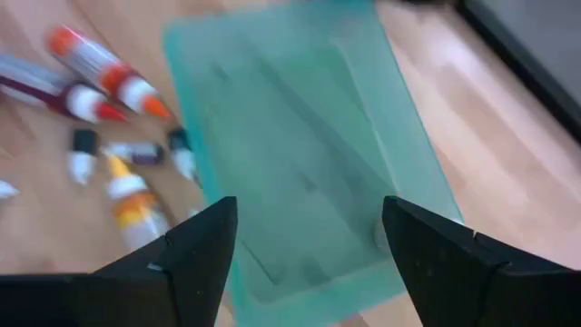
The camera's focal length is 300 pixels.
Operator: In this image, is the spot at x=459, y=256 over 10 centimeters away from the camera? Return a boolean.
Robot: False
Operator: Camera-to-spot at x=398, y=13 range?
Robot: 34.8 centimeters.
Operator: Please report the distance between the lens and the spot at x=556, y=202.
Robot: 31.7 centimeters.
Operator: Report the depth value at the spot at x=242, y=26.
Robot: 31.3 centimeters.
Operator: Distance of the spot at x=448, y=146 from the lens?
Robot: 31.7 centimeters.
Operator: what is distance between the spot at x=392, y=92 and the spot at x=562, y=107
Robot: 19.6 centimeters.
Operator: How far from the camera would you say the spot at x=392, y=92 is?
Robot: 32.2 centimeters.
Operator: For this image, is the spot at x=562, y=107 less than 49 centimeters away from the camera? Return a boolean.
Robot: True
